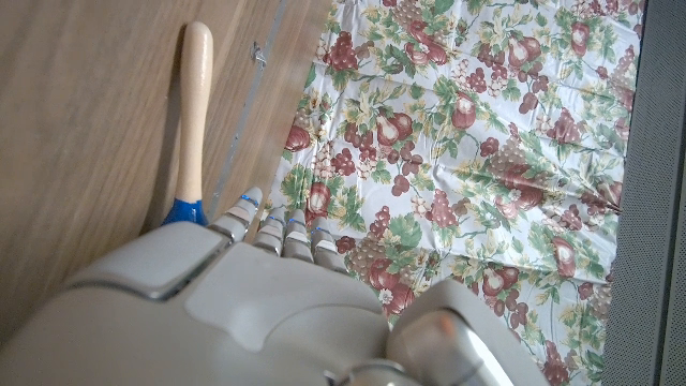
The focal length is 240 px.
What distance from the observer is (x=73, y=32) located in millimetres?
90

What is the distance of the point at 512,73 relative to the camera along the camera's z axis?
2.041 ft

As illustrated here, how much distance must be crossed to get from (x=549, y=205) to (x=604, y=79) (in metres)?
0.358

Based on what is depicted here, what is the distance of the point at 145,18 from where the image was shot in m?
0.117

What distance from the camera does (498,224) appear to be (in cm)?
57.6

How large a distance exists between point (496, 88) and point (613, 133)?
341 millimetres

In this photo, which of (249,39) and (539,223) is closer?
(249,39)

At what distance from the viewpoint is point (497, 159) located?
58.3 cm

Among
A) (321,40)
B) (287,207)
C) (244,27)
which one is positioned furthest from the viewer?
(321,40)

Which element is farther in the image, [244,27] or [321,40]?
[321,40]

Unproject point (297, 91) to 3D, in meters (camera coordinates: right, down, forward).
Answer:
(-0.083, -0.202, 0.484)

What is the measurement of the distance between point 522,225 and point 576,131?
279mm

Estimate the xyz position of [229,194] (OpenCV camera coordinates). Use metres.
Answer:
(-0.133, -0.005, 0.291)

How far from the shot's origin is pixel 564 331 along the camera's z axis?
574 mm

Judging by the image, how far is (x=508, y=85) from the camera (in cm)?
62.0

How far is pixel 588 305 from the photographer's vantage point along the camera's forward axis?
22.99 inches

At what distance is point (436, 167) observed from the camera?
593 mm

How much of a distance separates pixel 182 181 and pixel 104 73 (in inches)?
2.50

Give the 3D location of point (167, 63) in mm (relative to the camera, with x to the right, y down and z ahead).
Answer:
(-99, -73, 138)

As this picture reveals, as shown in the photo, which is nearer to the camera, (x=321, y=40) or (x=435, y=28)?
(x=321, y=40)

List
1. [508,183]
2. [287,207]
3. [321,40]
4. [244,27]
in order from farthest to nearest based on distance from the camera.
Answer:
[508,183], [321,40], [287,207], [244,27]

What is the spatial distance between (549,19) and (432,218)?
0.603 meters
